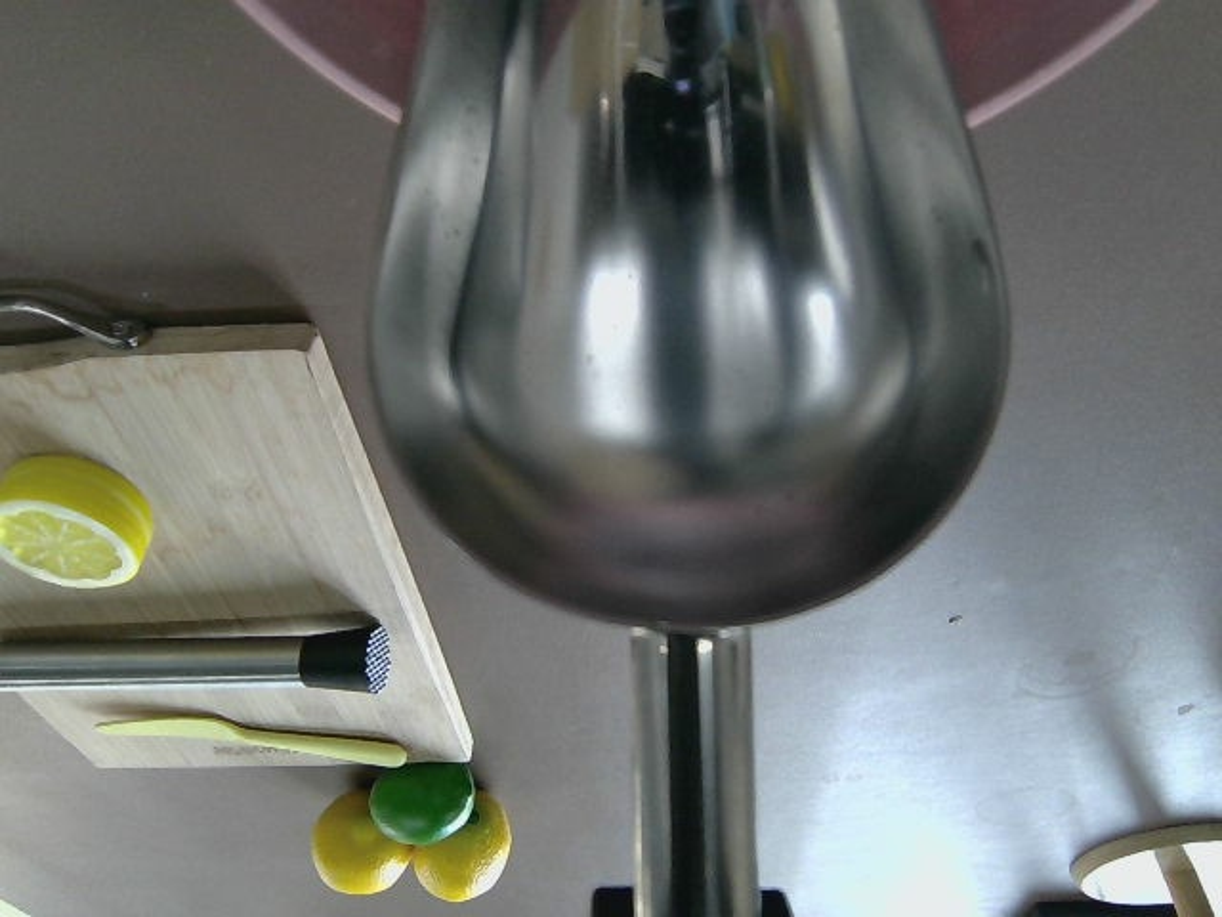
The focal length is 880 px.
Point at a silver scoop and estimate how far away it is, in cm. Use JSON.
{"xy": [688, 325], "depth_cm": 11.9}
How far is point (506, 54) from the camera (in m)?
0.13
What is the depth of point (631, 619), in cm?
12.2
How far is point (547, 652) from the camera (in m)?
0.48
